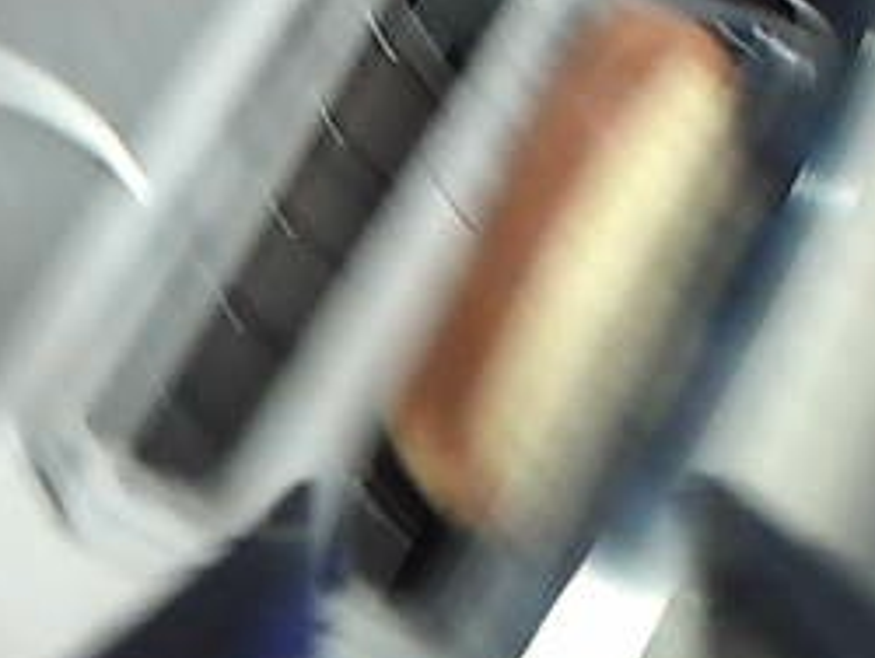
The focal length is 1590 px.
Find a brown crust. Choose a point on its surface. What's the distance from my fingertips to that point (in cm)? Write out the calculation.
Where the fingertips would meet: pixel (508, 529), depth ~ 13.3 cm
Brown crust: pixel (635, 40), depth ~ 34.5 cm
Forward = object depth - fingertip depth = 34.5 - 13.3 = 21.2 cm
Right of the fingertips ~ 2.7 cm
Down from the fingertips ~ -6.4 cm
Straight-line distance = sqrt(forward**2 + right**2 + down**2) = sqrt(21.2**2 + 2.7**2 + (-6.4)**2) = 22.3 cm
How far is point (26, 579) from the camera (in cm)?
33.9
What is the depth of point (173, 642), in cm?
10.0
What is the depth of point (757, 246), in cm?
31.6
